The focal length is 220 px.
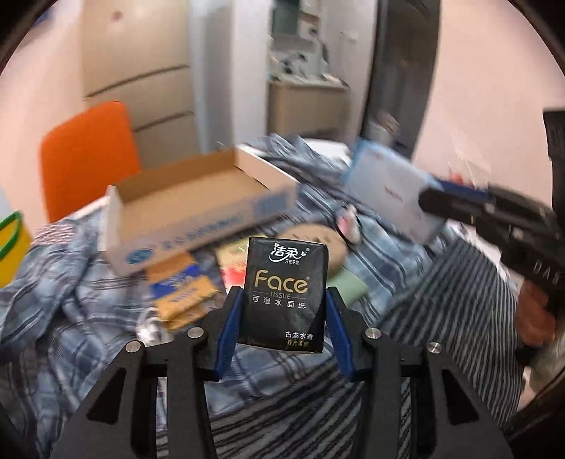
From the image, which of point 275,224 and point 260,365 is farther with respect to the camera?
point 275,224

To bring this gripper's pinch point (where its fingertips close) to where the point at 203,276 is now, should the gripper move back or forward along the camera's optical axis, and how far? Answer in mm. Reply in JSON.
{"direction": "forward", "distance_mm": 59}

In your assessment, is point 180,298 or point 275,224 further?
point 275,224

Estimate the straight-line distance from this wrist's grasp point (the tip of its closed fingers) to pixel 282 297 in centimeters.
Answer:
2.4

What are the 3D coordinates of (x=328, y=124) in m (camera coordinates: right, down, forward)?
(0.399, -0.950, 1.653)

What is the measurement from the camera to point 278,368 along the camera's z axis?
156 millimetres

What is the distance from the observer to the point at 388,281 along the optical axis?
0.738ft

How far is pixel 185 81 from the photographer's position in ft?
2.453

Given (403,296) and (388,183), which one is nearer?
(388,183)

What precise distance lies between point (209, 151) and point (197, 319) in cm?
168.0

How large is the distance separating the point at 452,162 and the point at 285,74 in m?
1.209

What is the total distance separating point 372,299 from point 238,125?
1260 mm

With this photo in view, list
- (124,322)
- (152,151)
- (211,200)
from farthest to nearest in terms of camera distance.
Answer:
(152,151), (211,200), (124,322)

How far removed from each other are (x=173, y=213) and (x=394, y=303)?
304 millimetres

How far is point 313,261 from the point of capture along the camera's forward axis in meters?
0.114

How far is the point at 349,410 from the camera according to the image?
0.113m

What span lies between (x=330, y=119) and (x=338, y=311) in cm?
189.5

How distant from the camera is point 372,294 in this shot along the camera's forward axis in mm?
219

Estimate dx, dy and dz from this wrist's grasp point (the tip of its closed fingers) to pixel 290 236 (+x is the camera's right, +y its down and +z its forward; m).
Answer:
(0.011, -0.034, 0.129)

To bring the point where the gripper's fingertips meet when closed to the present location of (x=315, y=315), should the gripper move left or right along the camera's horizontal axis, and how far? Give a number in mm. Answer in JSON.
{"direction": "right", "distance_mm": 17}

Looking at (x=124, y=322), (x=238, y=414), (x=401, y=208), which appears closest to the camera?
(x=238, y=414)

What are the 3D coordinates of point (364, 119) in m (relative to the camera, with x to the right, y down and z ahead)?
(0.791, -1.100, 1.736)

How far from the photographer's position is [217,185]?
0.351 metres

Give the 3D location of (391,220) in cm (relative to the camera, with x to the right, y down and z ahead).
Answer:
(8.1, -1.1, 14.5)

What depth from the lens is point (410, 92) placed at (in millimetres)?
2216

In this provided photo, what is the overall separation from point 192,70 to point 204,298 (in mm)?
1052

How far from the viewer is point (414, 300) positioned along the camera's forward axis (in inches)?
6.68
